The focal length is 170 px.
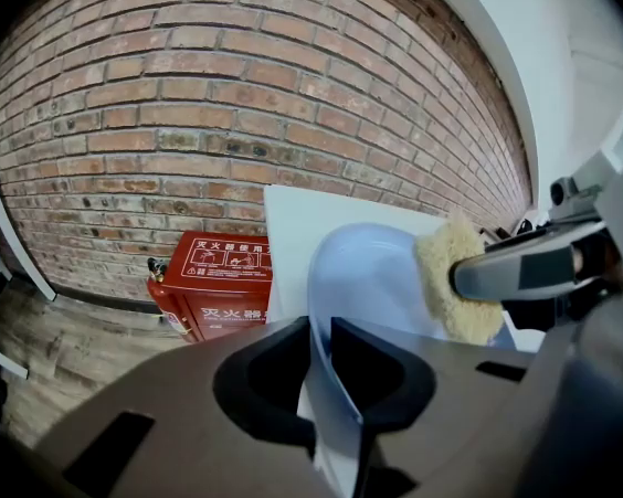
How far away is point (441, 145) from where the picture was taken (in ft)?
1.50

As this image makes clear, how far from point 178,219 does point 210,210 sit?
0.356 ft

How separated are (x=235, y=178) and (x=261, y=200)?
9.2cm

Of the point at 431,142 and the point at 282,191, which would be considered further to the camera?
the point at 431,142

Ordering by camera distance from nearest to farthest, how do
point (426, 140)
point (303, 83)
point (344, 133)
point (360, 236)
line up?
point (360, 236), point (303, 83), point (344, 133), point (426, 140)

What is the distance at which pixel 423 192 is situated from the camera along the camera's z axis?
0.59m

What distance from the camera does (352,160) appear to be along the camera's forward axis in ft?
1.43

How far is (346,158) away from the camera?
16.86 inches

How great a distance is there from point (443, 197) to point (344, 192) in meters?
0.54

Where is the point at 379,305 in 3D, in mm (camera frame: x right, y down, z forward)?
(66, 56, 155)

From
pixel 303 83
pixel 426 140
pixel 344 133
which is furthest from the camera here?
pixel 426 140

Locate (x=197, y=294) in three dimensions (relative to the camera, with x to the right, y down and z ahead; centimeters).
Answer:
(-27.3, 11.2, 35.7)

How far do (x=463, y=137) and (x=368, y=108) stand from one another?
0.49 metres

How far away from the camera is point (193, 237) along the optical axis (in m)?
0.43

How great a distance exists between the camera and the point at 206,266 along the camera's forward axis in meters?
0.39

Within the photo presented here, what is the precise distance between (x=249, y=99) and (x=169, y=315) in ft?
2.24

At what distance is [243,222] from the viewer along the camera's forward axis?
0.48 m

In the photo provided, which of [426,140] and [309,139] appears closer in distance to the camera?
[309,139]

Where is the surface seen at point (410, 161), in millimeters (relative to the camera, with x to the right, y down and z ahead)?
(341, -299, 479)

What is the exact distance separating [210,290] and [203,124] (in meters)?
0.39

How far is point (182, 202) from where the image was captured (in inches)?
15.42

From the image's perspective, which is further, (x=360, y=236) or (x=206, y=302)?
(x=206, y=302)

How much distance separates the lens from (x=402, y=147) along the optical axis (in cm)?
43.7
